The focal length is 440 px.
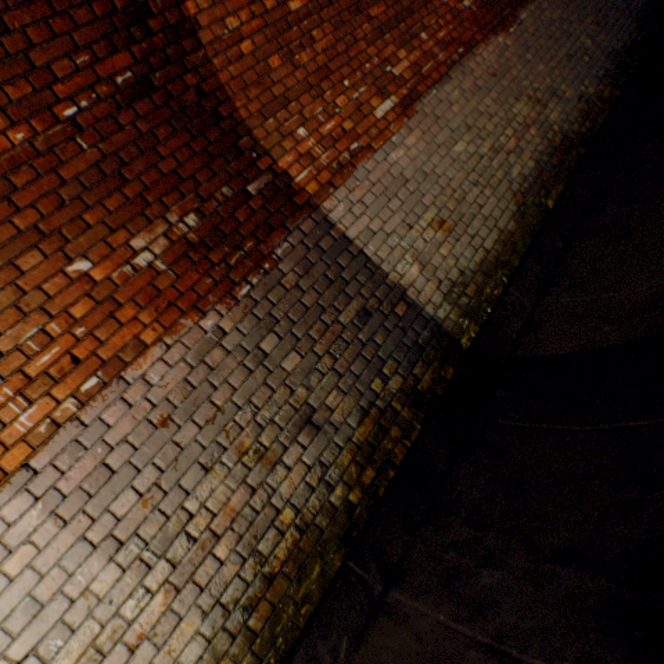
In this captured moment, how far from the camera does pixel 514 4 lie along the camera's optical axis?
5.94m

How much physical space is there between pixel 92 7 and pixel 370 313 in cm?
259

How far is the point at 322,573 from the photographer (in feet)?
7.90

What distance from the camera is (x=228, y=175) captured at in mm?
3190

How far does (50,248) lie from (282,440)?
1733mm

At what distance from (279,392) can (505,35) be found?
5.25m

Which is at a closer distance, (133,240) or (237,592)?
(237,592)

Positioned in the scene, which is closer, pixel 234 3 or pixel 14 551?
pixel 14 551

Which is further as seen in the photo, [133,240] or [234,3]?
[234,3]

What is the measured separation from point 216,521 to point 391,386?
4.75 feet

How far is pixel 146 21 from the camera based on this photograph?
9.87ft

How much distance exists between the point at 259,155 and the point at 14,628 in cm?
319

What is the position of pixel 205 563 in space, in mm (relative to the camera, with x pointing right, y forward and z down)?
(-666, 2199, 1218)

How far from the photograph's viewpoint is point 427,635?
2063 millimetres

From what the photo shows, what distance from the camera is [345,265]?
3.34 meters

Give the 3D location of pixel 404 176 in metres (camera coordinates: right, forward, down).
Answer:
(0.59, 3.96, -1.31)

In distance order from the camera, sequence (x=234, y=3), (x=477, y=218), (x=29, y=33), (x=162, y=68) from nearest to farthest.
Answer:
(x=29, y=33) < (x=162, y=68) < (x=234, y=3) < (x=477, y=218)

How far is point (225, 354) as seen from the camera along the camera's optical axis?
269 centimetres

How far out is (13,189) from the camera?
7.89 feet

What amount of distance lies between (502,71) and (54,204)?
192 inches

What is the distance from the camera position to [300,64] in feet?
12.7

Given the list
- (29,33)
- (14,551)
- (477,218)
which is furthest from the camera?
(477,218)

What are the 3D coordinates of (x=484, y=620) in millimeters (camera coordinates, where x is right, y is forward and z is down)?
(688, 1992, 1319)
